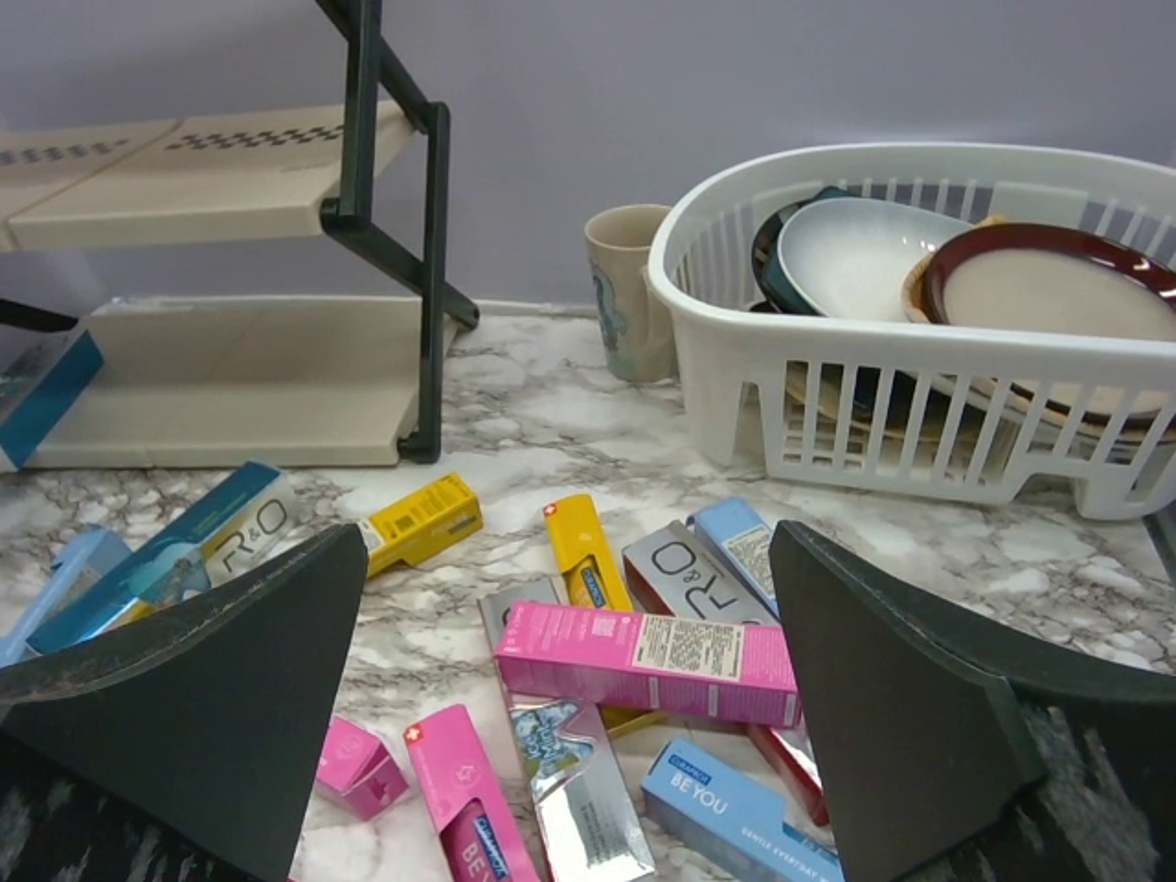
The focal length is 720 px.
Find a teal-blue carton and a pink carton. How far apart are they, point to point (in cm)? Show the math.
Teal-blue carton: pixel (701, 800), depth: about 34.7 cm
Pink carton: pixel (601, 656), depth: about 37.3 cm
Offset across the image: about 7.9 cm
Depth offset = 37.3 - 34.7 = 2.6 cm
Distance = sqrt(offset across the image^2 + depth offset^2) = sqrt(7.9^2 + 2.6^2) = 8.3 cm
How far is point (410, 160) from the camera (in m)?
0.76
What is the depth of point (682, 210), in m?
0.57
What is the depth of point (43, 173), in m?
0.60
